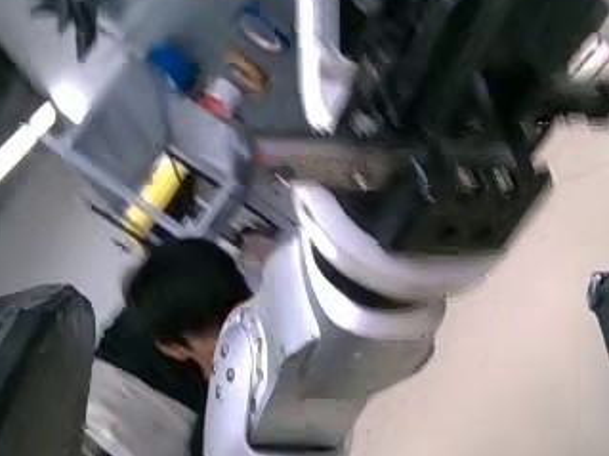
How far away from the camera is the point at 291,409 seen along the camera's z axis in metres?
0.273

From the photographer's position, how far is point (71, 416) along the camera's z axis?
0.286 ft

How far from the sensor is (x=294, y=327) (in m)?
0.255

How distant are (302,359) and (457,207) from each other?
91 millimetres

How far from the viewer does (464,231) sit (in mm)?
200

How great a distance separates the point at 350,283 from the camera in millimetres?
231

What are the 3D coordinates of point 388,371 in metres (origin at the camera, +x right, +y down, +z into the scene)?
(0.029, 0.049, 0.255)

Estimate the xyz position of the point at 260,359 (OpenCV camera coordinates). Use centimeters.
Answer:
(-1.6, 4.9, 27.7)

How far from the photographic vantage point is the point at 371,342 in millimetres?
241

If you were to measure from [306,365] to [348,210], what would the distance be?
0.234 ft

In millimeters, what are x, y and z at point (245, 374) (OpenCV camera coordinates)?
(-23, 57, 285)

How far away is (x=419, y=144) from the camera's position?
0.192 metres

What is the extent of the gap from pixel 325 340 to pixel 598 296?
0.149 metres

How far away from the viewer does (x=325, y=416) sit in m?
0.279

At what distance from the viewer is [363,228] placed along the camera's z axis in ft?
0.682
